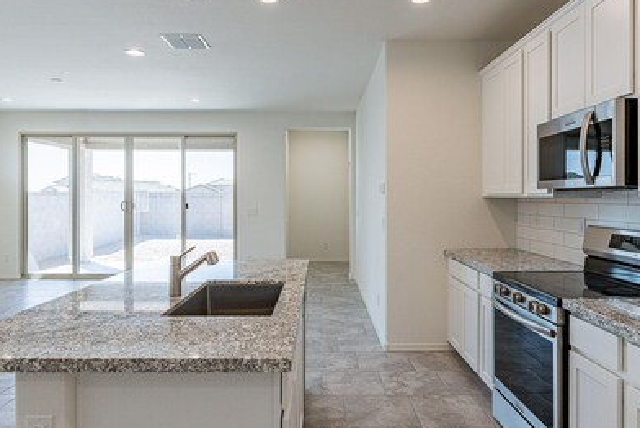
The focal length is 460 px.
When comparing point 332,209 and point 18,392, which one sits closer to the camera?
point 18,392

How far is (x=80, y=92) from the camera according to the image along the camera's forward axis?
589cm

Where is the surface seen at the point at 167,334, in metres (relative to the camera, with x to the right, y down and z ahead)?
(-0.49, 0.38, 1.49)

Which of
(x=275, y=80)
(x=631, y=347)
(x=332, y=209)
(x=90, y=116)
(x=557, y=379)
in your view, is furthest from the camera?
(x=332, y=209)

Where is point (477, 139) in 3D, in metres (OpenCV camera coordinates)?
(1.35, -0.64, 3.85)

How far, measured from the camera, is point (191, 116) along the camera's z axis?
23.6ft

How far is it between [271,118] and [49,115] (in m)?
3.48

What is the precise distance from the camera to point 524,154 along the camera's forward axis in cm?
308

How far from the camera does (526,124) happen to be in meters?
3.06

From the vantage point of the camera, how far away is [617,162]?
199cm

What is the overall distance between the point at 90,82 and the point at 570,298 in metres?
5.47

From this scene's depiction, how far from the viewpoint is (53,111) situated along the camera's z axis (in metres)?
7.19

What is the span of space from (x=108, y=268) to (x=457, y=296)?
6.04 m

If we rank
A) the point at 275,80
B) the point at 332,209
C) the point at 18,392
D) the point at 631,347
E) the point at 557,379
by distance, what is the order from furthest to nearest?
the point at 332,209 → the point at 275,80 → the point at 557,379 → the point at 631,347 → the point at 18,392

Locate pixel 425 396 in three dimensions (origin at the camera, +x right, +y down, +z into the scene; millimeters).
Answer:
(709, 1214, 3088)

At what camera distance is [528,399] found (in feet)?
7.61

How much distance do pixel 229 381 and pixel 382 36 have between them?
10.6 ft

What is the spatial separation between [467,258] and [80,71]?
4409mm

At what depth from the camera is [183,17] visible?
3.42 m

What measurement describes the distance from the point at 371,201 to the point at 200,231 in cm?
350

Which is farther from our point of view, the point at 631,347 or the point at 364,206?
the point at 364,206

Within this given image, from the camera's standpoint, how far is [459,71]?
152 inches

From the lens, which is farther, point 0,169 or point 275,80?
point 0,169
